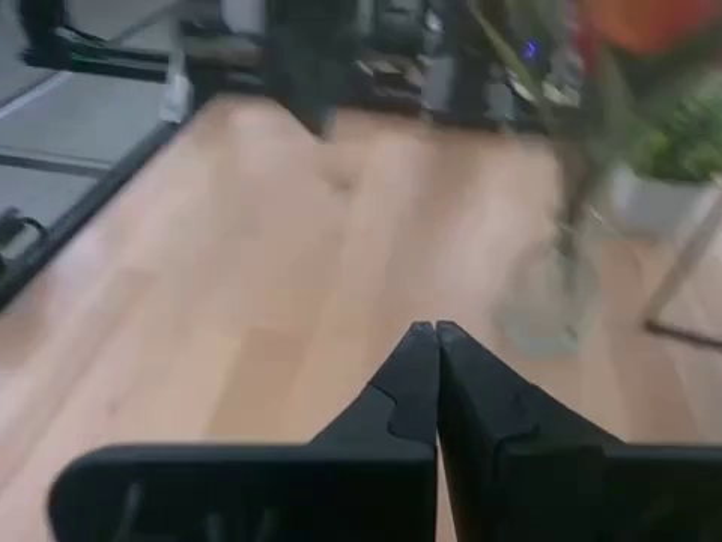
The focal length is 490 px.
Q: Could you tell me how far apart the spot at pixel 74,152 and the spot at pixel 247,259 really are?
Options: 1.203 m | 0.722 m | 3.336 m | 2.003 m
A: 2.003 m
Q: More than 0.5 m between the camera and the spot at pixel 24,484?
Options: Yes | No
A: No
Q: Figure out whether the spot at pixel 247,259 or the spot at pixel 78,393 is nearer the camera.
Options: the spot at pixel 247,259 | the spot at pixel 78,393
A: the spot at pixel 78,393
Q: For this image, is the camera closer to the spot at pixel 38,130 or not, when compared with the spot at pixel 399,417?
Options: No | Yes
A: No
Q: Tell me how far into the scene the spot at pixel 72,241 sits, measured from the camera.
Options: 0.928 m | 0.440 m
A: 0.440 m
Q: how far the spot at pixel 24,484 from the spot at pixel 38,130
Options: 4.102 m | 2.369 m
A: 2.369 m
Q: What's the depth to the spot at pixel 74,152?
Options: 6.757 m | 3.726 m | 2.054 m
A: 2.054 m
